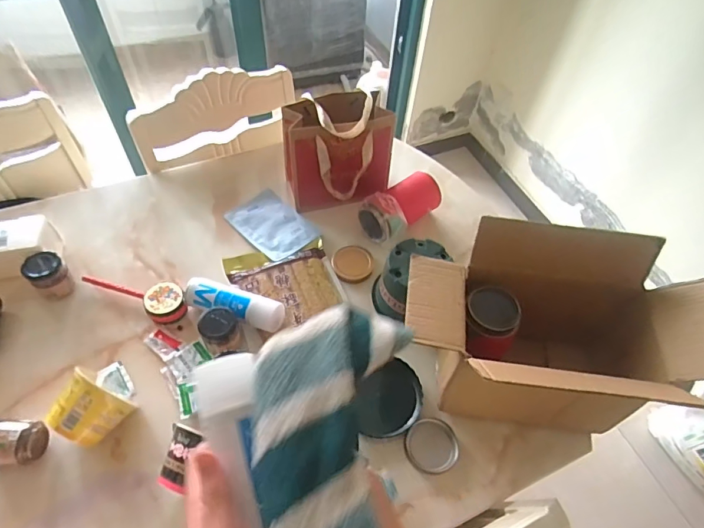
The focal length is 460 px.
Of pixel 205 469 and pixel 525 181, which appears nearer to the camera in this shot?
pixel 205 469

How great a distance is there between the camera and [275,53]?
93.35 inches

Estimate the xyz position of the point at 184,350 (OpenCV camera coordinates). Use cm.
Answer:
(-27.1, 14.0, 74.2)

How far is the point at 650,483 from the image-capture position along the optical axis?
56.75 inches

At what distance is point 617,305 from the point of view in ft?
2.150

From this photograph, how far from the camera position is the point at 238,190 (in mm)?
963

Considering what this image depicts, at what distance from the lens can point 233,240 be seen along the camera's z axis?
878 mm

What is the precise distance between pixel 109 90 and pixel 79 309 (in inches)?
42.14

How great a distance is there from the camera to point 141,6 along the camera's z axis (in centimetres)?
189.4

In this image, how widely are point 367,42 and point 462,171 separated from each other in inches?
43.57

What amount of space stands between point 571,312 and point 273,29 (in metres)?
2.084

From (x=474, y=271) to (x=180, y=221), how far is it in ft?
1.878

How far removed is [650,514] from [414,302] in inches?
54.52

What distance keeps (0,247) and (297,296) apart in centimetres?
49.2

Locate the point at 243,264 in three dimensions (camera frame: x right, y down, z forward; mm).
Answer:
(-196, 1, 832)

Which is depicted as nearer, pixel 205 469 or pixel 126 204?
pixel 205 469

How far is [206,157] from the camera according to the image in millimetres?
1041

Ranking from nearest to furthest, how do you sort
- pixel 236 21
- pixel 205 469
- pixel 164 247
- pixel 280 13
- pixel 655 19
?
pixel 205 469, pixel 164 247, pixel 655 19, pixel 236 21, pixel 280 13

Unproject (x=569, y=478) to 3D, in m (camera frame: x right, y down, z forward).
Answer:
(0.725, 0.716, 1.520)

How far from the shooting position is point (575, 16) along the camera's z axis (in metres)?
1.397

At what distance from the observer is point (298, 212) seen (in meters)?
0.928

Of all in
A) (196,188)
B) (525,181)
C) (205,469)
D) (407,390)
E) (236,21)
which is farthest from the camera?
(525,181)

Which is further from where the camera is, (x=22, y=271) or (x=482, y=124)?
(x=482, y=124)
